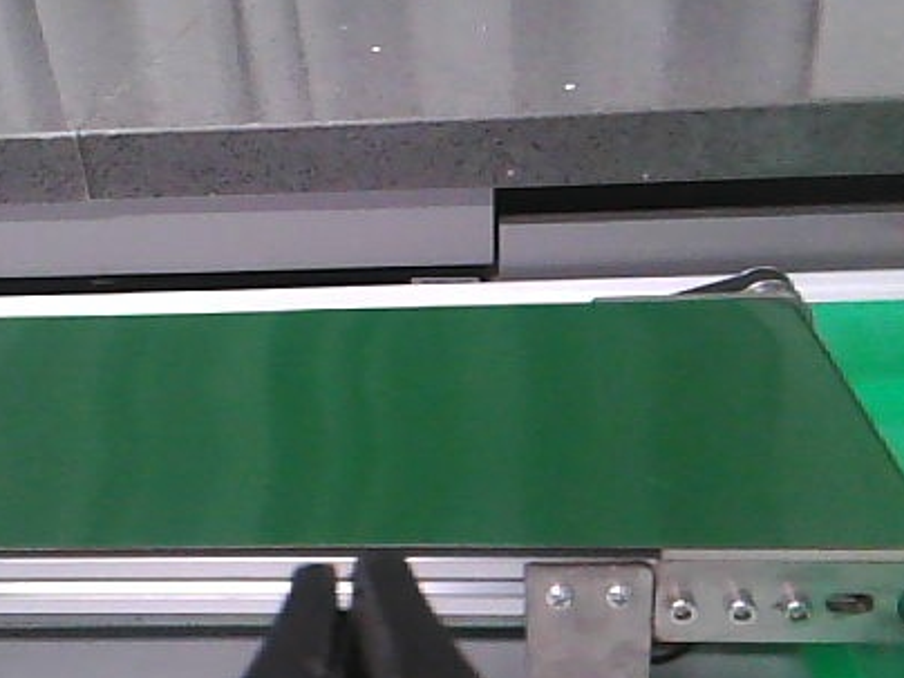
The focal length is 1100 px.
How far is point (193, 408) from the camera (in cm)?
37.4
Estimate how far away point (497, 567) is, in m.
0.298
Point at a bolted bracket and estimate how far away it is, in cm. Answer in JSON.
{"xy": [587, 607], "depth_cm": 29.8}
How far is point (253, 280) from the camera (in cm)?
63.5
